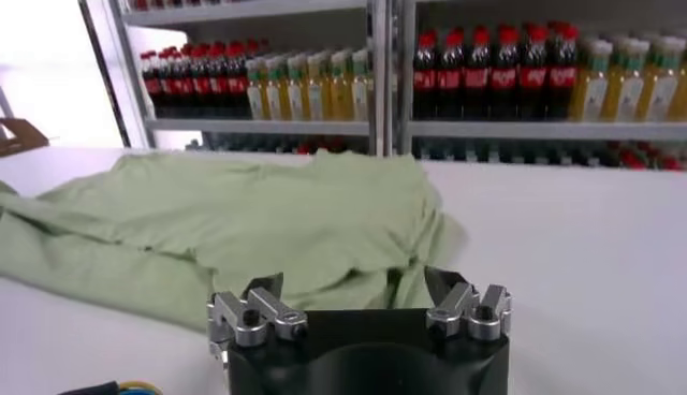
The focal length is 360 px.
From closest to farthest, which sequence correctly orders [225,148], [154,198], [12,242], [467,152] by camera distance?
1. [12,242]
2. [154,198]
3. [467,152]
4. [225,148]

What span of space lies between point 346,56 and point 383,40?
8.07 inches

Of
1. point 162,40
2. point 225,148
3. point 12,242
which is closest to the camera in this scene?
point 12,242

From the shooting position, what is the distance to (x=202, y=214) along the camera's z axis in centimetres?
42.9

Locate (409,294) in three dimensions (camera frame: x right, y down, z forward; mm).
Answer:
(50, 75, 288)

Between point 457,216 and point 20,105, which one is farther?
point 20,105

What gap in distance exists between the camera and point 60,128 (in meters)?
2.395

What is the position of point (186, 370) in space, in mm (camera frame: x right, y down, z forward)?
(-107, 112, 235)

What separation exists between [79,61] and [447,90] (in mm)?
2256

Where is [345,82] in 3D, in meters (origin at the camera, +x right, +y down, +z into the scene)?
(-0.007, -0.363, 1.078)

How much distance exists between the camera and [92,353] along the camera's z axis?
0.253 metres

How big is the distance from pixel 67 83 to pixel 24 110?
1.656ft

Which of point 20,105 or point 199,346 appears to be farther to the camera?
point 20,105

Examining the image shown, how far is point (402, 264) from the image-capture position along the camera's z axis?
312mm

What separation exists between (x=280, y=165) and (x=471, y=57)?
679 millimetres

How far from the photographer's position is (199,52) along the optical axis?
4.089ft

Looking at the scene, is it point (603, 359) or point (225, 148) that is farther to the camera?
point (225, 148)

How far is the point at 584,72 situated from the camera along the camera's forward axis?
0.893m

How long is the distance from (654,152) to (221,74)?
134.6 cm

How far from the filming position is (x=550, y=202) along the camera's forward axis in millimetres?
412

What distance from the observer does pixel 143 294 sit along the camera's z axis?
303 millimetres

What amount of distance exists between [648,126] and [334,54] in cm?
89.3

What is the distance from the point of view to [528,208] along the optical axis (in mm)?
402
